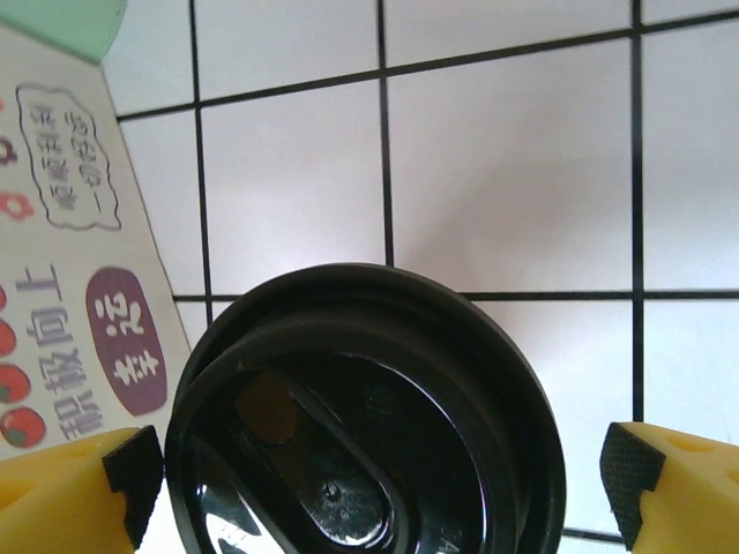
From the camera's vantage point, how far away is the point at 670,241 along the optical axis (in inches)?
6.75

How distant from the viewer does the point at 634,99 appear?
6.77 inches

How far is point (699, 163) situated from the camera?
0.547 ft

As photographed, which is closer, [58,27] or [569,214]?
[569,214]

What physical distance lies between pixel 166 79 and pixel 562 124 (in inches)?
7.77

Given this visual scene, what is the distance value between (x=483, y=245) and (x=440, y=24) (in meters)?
0.095

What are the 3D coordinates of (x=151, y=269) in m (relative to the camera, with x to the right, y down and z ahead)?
(-0.115, -0.007, 0.240)

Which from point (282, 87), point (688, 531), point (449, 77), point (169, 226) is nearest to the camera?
point (688, 531)

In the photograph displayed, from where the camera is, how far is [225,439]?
99 millimetres

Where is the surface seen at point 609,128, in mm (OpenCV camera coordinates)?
(93, -59, 175)

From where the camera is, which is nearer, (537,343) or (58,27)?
(537,343)

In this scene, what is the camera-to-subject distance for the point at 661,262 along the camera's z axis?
0.173m

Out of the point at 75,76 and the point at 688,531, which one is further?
the point at 75,76

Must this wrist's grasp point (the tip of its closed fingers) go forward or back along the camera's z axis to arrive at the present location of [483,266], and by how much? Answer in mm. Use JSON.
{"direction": "forward", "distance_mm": 101}

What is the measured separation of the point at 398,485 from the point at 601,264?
0.435 feet

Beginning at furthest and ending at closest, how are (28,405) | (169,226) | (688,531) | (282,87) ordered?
(169,226) > (282,87) > (28,405) > (688,531)

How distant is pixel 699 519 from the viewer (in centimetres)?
6.6

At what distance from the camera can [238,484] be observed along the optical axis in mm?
98

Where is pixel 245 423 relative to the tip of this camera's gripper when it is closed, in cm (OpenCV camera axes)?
(-2.9, -0.4, 0.6)

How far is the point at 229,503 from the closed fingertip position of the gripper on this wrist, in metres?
0.038

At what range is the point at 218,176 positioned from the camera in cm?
23.2

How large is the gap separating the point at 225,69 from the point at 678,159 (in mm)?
205

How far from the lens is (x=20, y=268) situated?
0.587 feet

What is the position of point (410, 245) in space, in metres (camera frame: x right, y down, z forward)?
(0.018, -0.016, 0.203)

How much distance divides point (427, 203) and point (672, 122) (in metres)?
0.096

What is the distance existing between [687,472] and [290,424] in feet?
0.230

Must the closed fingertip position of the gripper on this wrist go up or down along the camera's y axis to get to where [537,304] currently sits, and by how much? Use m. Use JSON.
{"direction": "up", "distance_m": 0.025}
